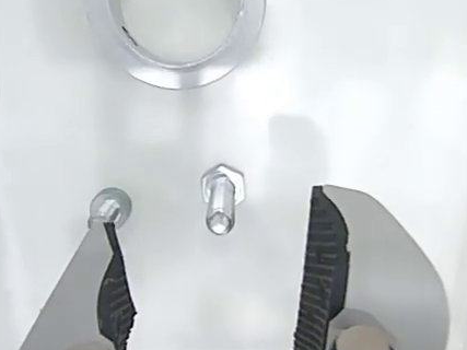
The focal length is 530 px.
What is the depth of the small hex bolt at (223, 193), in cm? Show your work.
Actual span ≈ 2.4 cm
Edges: (223, 164), (223, 234)
Span in the image = 234 - 164 = 70 px
Distance = focal length · actual span / span in the image = 530 · 2.4 / 70 = 18.2 cm
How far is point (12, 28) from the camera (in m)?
0.159
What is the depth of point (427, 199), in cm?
18.2
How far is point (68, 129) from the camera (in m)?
0.170
